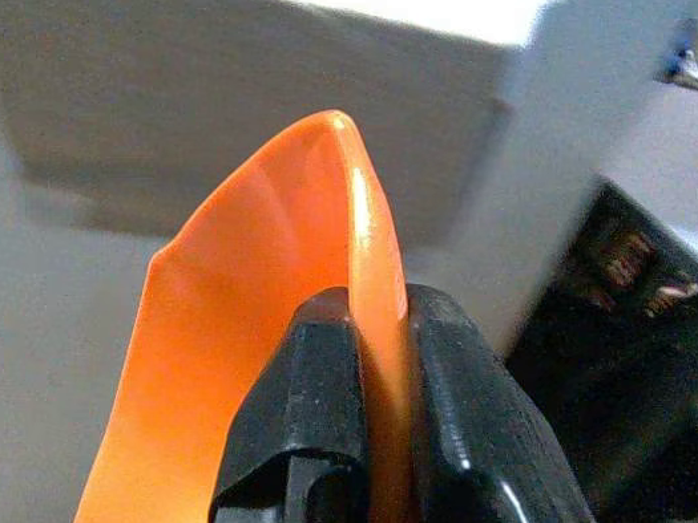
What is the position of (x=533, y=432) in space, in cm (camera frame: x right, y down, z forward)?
(2.1, 1.9, 6.2)

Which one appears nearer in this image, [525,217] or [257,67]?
[257,67]

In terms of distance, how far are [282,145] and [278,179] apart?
12mm

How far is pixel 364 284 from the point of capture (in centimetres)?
7.6

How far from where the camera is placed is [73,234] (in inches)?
16.00

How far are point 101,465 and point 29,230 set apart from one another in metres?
0.27

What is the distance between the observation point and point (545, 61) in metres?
0.37

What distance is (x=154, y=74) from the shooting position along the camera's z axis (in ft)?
1.09

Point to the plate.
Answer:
(243, 319)

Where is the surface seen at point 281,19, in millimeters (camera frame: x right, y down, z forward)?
(-42, -149, 326)

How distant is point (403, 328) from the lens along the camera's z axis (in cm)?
7.3

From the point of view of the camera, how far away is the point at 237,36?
326 mm

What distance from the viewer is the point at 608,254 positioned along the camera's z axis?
17.77 inches

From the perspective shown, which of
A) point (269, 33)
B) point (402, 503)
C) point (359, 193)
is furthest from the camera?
point (269, 33)

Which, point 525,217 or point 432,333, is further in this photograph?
point 525,217

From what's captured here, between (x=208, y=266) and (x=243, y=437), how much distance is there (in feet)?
0.43

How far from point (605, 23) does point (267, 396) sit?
1.269 ft

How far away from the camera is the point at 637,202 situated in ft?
1.39
